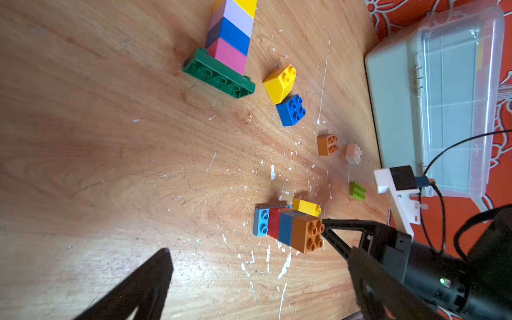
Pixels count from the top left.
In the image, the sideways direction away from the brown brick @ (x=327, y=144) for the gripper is left.
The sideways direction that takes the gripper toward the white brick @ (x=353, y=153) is right.
